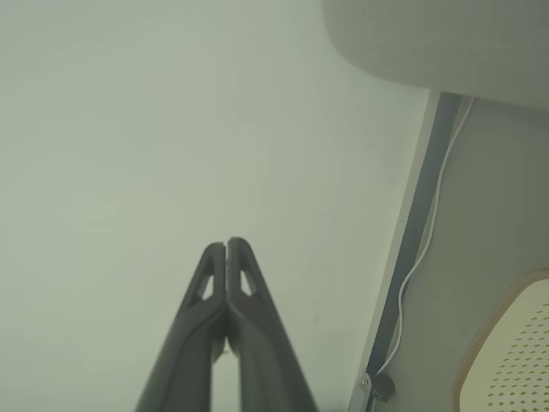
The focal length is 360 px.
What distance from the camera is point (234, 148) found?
0.664 meters

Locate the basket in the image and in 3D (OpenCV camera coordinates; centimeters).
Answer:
(547, 365), at (35.6, 21.0, 50.4)

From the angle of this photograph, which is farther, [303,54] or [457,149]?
[457,149]

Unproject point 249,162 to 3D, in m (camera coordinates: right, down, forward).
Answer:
(-0.049, -0.082, 0.682)

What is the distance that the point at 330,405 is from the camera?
1.037 m

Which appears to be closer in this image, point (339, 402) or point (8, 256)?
point (8, 256)

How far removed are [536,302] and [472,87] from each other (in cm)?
29.6

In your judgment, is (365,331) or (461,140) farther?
(365,331)

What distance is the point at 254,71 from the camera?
0.618 m

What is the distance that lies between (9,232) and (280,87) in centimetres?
56.4

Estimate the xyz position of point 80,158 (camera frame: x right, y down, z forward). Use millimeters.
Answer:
(-339, -84, 596)

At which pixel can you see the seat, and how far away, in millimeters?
[504,6], 197 millimeters

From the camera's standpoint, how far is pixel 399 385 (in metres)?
0.923

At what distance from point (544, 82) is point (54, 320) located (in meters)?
0.854

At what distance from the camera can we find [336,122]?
0.695 meters

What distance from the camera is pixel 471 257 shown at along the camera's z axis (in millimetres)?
704

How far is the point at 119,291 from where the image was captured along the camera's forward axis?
723 mm

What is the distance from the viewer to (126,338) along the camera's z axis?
77.6cm

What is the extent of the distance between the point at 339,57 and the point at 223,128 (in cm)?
22.9
